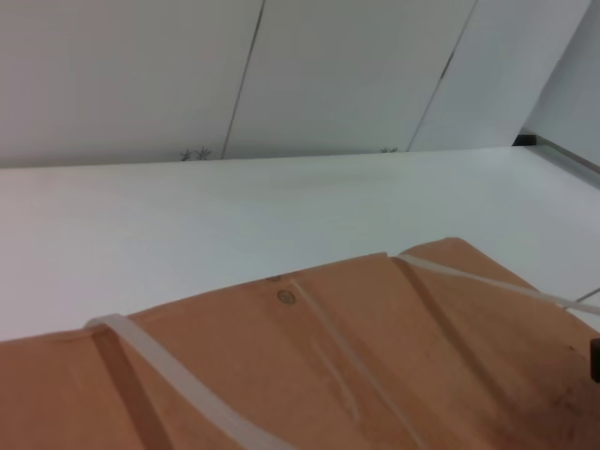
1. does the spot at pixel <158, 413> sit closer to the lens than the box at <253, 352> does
yes
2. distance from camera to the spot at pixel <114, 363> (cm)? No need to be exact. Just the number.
34
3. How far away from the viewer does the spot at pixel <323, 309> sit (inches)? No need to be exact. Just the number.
17
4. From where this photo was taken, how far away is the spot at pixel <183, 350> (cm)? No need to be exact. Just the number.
36
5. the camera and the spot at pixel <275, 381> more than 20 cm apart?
yes
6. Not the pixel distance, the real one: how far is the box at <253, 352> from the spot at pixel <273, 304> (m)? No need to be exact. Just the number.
0.06
